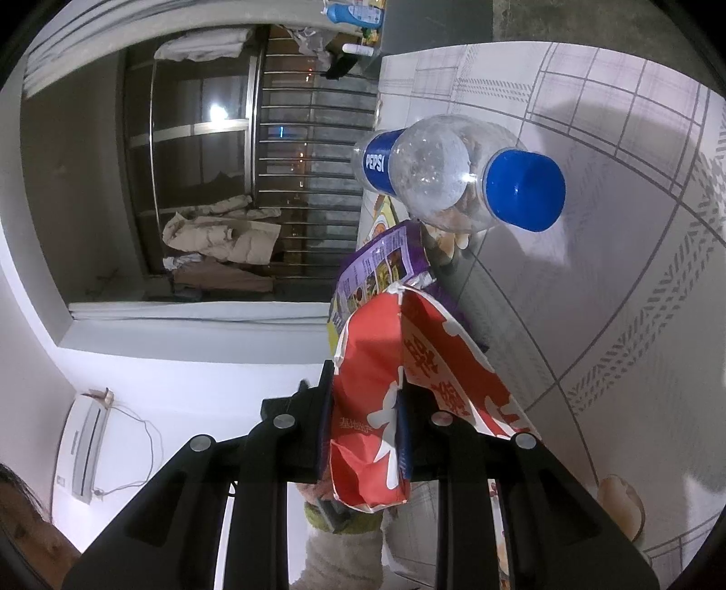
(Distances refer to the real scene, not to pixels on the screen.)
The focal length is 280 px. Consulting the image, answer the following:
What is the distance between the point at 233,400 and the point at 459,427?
176.3 cm

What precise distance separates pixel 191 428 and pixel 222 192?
77.72 inches

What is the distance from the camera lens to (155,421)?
143.9cm

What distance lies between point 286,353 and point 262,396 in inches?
14.19

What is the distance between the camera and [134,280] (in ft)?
7.514

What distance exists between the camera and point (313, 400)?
0.086 meters

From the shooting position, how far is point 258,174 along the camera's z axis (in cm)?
206.1

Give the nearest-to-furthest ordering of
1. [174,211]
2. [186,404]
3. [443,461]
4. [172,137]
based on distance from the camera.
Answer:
[443,461], [186,404], [172,137], [174,211]

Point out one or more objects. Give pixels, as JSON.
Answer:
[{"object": "dark window", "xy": [199, 150]}]

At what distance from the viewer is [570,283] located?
0.325ft

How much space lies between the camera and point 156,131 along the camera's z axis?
164.3 cm

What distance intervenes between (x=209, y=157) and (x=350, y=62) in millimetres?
1493

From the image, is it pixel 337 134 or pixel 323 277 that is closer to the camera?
pixel 337 134

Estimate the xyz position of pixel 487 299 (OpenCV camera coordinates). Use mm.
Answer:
(81, -1, 165)

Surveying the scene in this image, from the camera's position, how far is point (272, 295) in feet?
6.577

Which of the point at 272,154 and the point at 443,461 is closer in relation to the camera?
the point at 443,461

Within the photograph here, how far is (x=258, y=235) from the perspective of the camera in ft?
6.004

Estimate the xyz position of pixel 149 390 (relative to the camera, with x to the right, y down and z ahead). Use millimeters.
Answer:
(-1380, 589, 1376)
